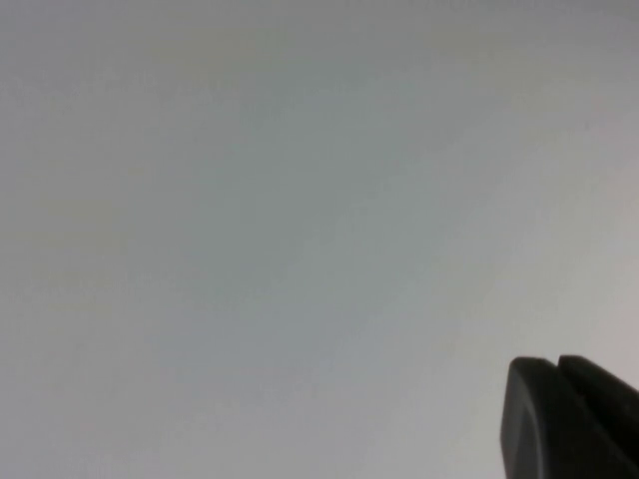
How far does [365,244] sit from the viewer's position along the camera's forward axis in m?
0.397

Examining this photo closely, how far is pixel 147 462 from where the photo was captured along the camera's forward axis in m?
0.395

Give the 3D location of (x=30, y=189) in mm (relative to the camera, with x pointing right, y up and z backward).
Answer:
(-180, 37, -384)

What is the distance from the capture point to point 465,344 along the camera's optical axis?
40.4 centimetres

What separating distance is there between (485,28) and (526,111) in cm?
6.0

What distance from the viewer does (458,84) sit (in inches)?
15.47

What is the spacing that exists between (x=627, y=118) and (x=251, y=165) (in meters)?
0.249

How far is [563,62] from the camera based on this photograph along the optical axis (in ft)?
1.296

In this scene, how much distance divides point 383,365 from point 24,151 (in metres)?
0.269

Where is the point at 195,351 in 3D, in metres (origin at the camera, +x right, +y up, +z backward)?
(-0.079, -0.068, -0.394)

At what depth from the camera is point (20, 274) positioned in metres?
0.386

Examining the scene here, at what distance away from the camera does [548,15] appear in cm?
39.4

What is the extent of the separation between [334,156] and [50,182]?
0.595 ft

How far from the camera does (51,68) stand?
38.1cm

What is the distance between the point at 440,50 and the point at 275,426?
0.268 metres

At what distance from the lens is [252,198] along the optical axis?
0.392 m

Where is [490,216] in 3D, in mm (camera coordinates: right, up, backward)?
(115, 21, -399)

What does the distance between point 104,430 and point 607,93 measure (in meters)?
0.394
